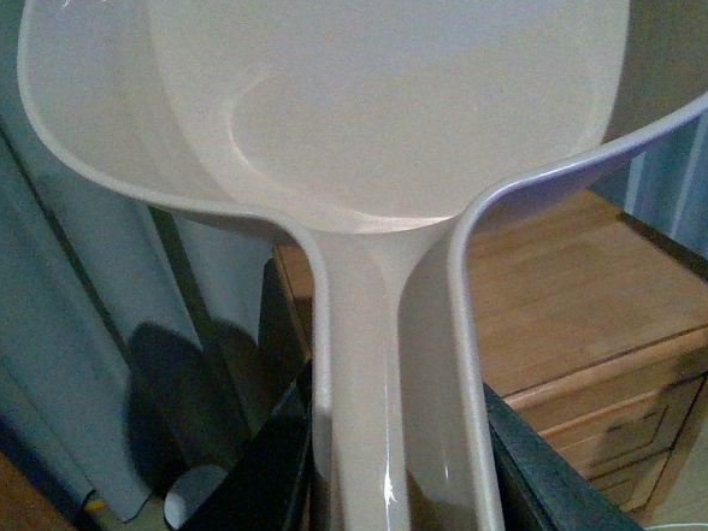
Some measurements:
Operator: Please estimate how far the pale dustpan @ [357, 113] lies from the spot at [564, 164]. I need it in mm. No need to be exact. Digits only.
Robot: 108
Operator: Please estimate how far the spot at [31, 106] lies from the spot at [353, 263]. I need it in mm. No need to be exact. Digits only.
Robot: 102
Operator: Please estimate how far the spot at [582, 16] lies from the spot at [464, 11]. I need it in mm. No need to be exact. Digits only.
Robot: 40
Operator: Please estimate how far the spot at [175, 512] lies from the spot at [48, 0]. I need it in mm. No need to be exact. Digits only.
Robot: 795
